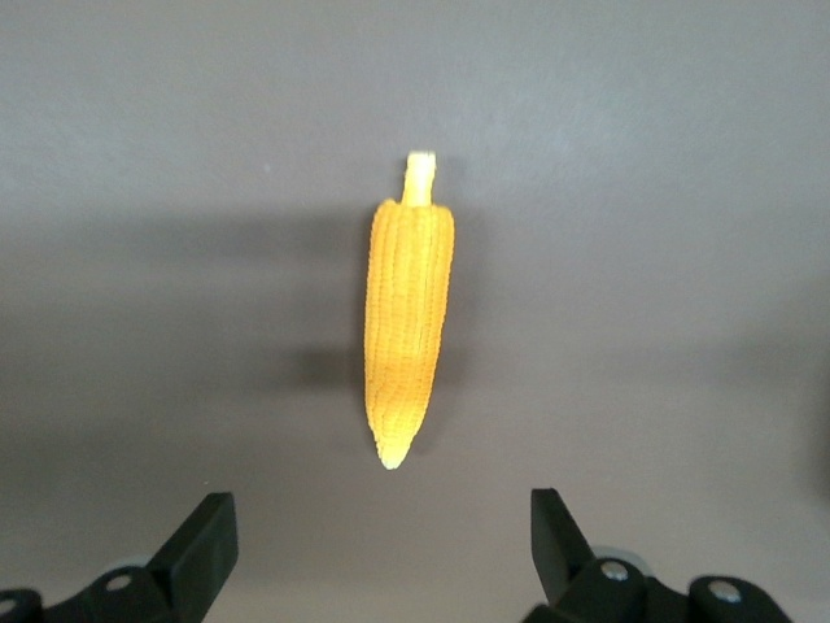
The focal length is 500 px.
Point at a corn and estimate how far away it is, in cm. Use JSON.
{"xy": [413, 230], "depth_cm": 28.7}
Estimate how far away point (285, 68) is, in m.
0.299
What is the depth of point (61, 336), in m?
0.350
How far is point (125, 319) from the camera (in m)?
0.345
